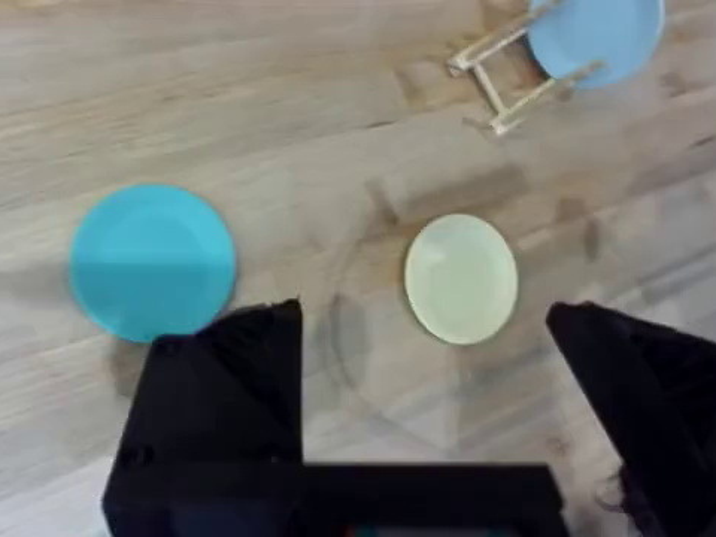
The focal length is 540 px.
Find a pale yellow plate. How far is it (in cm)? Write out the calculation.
Pixel: (461, 276)
Edges: (460, 215), (460, 343)
Apparent size = 343 − 215 = 128 px
True size ≈ 11.4 cm
Depth = focal length × true size ÷ apparent size = 540 × 11.4 ÷ 128 = 48.1 cm
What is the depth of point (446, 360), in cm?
47.3
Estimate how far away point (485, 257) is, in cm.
49.4
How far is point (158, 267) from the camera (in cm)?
39.4
